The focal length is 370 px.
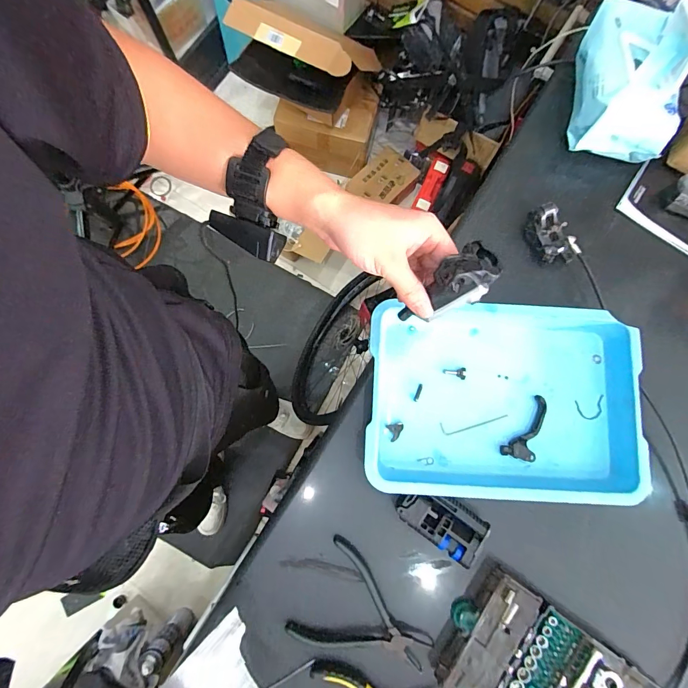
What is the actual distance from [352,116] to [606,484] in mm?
1282

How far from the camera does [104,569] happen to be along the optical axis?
360 millimetres

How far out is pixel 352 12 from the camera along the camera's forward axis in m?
1.369

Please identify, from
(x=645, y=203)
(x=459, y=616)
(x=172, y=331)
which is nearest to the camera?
(x=172, y=331)

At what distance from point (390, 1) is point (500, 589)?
1.677m

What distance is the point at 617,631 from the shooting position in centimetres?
41.7

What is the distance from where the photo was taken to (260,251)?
34.8cm

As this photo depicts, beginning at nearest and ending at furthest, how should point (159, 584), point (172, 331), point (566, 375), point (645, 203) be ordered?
point (172, 331)
point (566, 375)
point (645, 203)
point (159, 584)

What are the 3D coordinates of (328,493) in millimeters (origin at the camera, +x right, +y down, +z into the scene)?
(-19, 182, 449)

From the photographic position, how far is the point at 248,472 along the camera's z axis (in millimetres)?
1254

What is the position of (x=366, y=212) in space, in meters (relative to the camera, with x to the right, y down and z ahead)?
(0.018, -0.109, 0.305)

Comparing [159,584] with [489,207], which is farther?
[159,584]

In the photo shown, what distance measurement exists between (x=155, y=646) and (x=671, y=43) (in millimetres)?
1611

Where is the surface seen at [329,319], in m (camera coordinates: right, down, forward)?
(-0.055, -0.091, 1.361)

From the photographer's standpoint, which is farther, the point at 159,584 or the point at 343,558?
the point at 159,584

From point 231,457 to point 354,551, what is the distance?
0.932 m

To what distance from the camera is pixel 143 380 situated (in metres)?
0.278

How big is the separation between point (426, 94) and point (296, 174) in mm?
1144

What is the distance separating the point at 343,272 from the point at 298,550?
1101mm

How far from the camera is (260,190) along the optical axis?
0.310m

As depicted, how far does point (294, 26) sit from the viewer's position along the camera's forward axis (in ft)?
3.486

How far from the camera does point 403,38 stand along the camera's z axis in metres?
1.205
